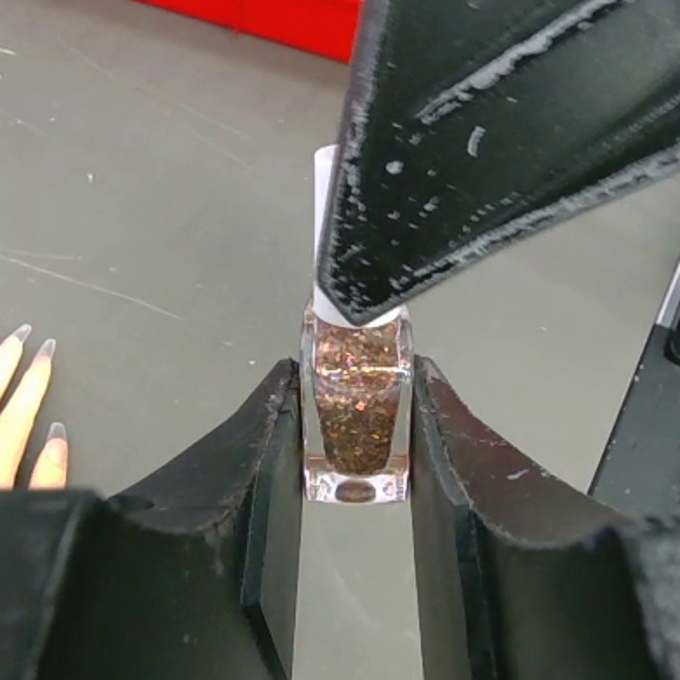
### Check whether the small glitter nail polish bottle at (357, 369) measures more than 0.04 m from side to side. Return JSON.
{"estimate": false}

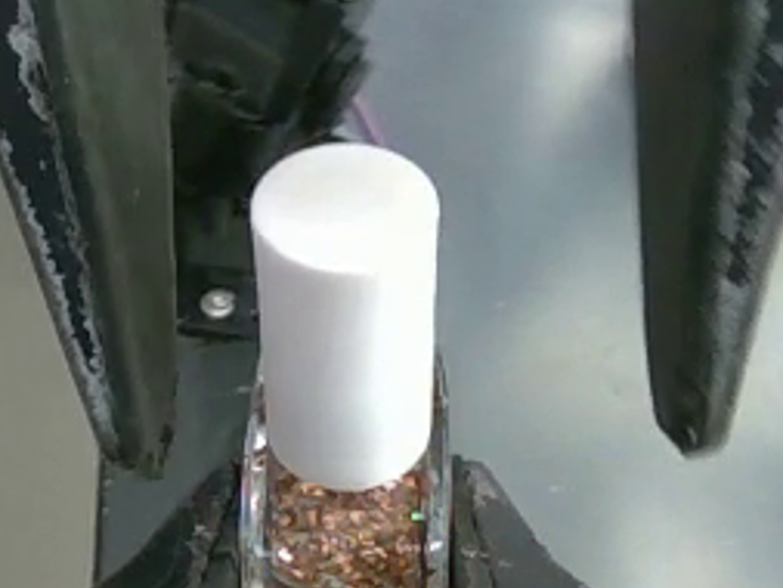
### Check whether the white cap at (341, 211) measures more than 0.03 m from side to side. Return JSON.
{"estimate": false}

